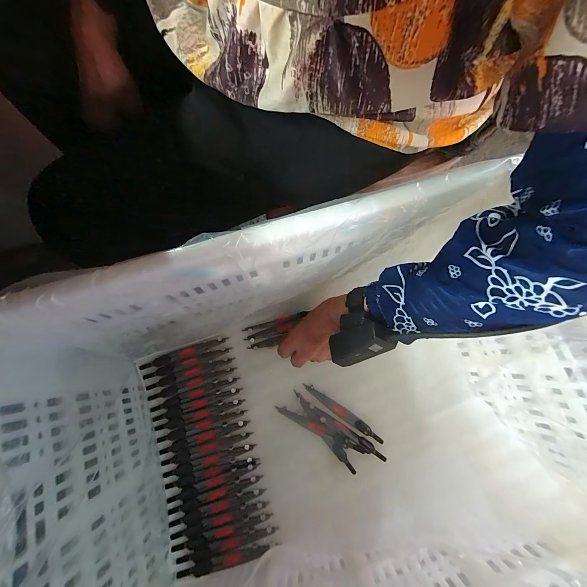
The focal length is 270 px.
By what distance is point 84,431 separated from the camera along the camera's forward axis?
0.916ft

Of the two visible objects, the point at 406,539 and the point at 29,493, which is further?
the point at 406,539

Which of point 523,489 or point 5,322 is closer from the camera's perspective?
point 5,322

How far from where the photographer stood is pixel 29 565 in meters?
0.20

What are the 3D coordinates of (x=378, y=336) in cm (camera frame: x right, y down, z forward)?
(7.8, 3.9, 25.2)

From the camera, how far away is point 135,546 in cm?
29.6

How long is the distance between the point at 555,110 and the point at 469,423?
36.0 centimetres

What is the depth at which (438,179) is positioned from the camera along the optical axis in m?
0.21

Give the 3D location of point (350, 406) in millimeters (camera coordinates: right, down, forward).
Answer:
(83, 165, 402)

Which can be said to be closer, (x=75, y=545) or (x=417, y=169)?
(x=75, y=545)

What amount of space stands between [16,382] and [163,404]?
7.84 inches

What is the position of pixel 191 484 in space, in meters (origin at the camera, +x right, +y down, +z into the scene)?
(-0.138, 0.260, 0.373)

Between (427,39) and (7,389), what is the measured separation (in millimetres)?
354

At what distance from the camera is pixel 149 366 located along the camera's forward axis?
0.41 meters

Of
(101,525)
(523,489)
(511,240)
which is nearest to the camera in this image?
(511,240)

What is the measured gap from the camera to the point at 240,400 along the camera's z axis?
40.2 cm

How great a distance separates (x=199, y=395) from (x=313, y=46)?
1.347 ft

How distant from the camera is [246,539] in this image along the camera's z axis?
35.5cm

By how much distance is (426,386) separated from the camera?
38.6 centimetres

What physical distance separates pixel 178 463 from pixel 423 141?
0.49 metres

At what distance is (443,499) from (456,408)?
0.11m

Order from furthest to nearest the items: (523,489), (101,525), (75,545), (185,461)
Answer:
(185,461) > (523,489) > (101,525) > (75,545)

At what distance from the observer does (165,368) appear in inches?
16.31
